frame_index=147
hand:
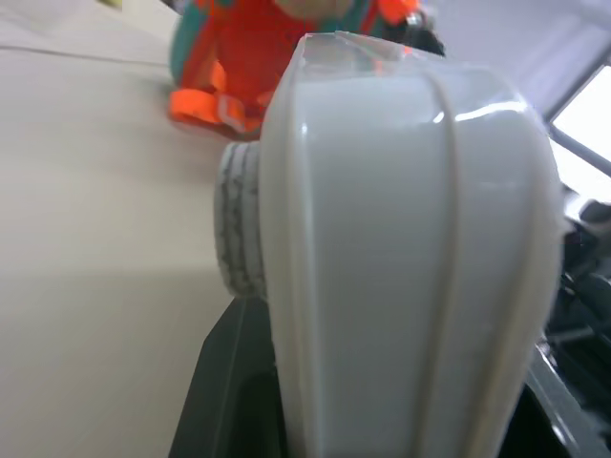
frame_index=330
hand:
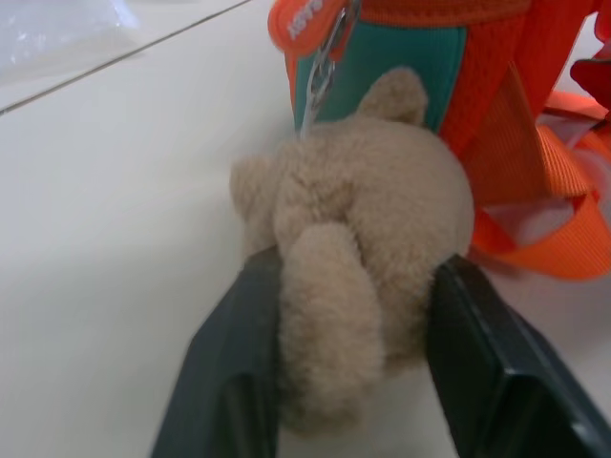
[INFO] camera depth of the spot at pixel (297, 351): 6.7 cm.
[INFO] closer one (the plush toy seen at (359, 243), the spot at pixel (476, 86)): The plush toy seen at (359, 243).
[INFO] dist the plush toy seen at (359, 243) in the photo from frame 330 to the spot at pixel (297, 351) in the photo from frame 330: 2.6 cm.
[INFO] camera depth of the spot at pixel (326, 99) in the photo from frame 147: 5.2 cm.
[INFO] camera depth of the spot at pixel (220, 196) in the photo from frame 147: 5.7 cm.
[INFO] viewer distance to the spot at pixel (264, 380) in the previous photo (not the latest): 5.9 cm.
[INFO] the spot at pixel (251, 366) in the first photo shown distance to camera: 6.0 cm.
